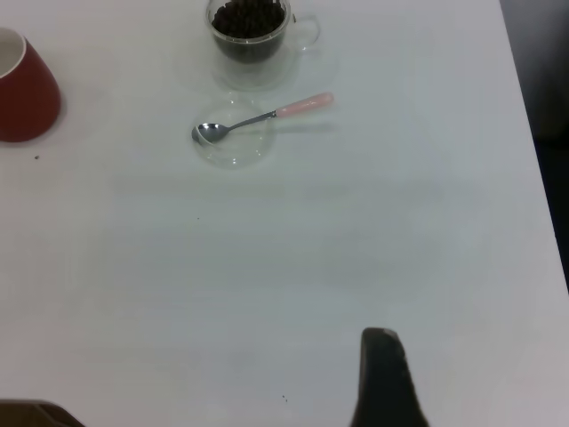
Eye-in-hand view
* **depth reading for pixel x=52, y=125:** 56.4 cm.
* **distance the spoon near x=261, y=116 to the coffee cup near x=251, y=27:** 8.9 cm.
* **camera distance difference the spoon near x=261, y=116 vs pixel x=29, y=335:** 10.2 cm.
